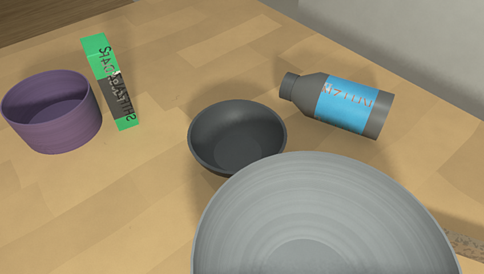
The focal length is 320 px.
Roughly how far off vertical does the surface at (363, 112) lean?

About 38 degrees.

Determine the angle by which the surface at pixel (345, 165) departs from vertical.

About 10 degrees.

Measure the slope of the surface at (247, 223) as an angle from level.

About 46 degrees.

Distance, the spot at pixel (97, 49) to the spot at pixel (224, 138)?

About 14.2 cm.

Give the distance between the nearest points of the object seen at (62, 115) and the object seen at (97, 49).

About 0.9 cm.

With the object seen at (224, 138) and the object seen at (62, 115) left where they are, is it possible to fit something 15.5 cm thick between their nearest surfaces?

No.

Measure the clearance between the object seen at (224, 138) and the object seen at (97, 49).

About 7.0 cm.

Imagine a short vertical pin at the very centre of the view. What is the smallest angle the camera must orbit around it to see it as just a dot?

About 41 degrees.

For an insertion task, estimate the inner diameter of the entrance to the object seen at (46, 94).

About 8.0 cm.

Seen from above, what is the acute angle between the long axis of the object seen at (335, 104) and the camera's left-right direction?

About 28 degrees.

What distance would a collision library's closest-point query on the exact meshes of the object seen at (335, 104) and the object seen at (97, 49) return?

About 15.4 cm.

